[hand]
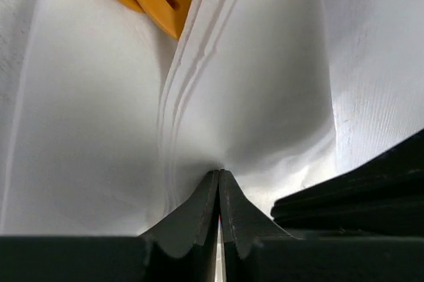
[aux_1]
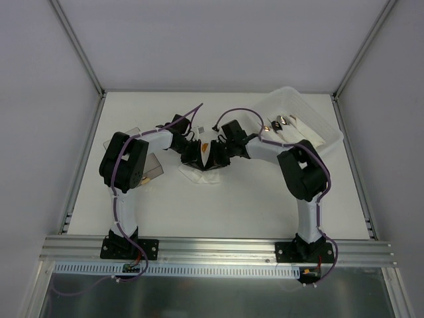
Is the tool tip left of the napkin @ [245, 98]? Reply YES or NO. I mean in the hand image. YES
